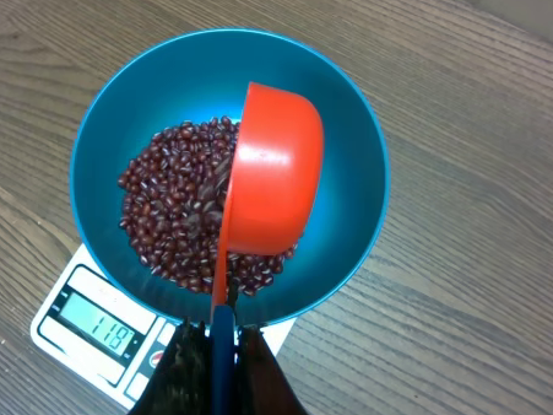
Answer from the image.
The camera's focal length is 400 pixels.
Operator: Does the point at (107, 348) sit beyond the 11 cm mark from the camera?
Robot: Yes
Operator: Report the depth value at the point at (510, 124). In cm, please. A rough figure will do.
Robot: About 35 cm
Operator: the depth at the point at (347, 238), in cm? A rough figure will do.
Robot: About 23 cm
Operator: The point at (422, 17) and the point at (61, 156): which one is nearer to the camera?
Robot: The point at (61, 156)
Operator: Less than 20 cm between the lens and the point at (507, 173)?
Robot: No
